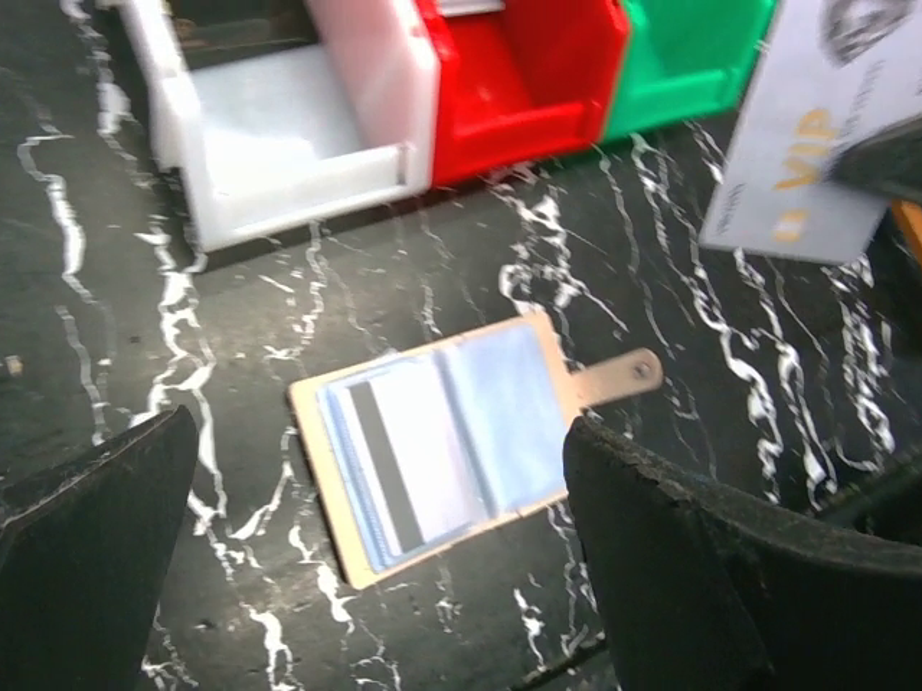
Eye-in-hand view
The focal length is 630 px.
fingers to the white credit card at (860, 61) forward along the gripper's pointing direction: 0.108 m.
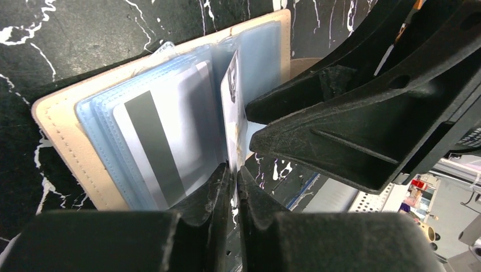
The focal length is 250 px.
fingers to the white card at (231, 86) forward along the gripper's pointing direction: 0.025 m.
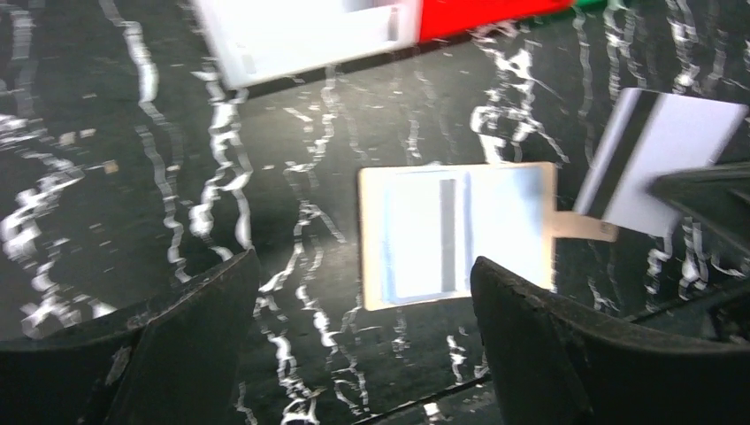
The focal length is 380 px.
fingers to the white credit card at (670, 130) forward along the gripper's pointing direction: 0.101 m.
